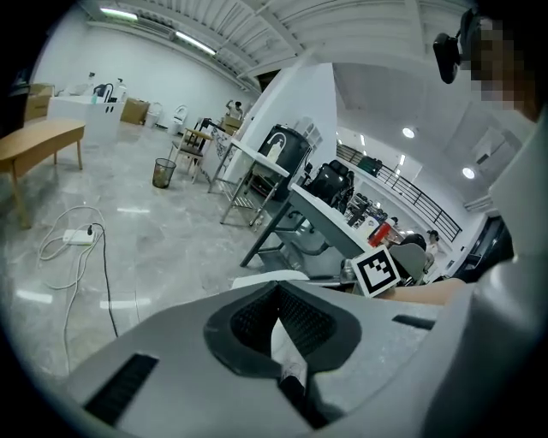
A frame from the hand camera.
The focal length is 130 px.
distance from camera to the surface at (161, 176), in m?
Looks like 1.084 meters.
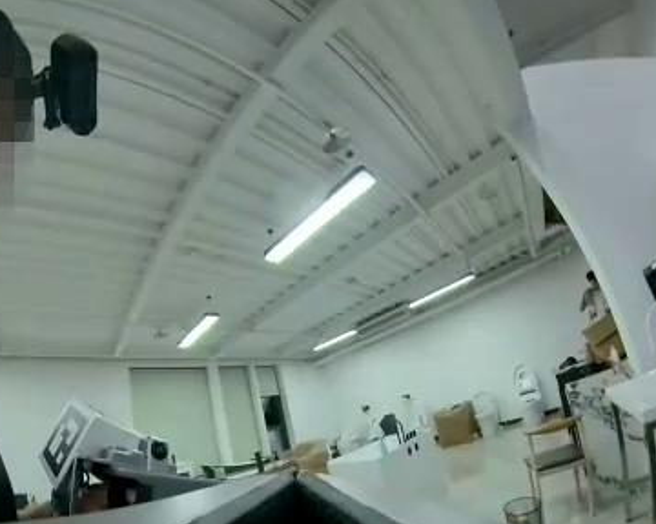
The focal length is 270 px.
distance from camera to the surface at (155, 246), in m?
Looks like 2.327 meters.
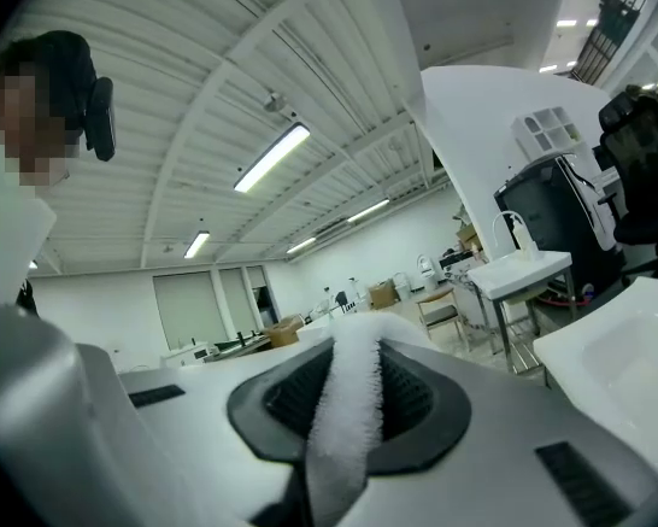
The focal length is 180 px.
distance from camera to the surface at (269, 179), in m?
Looks like 2.616 meters.
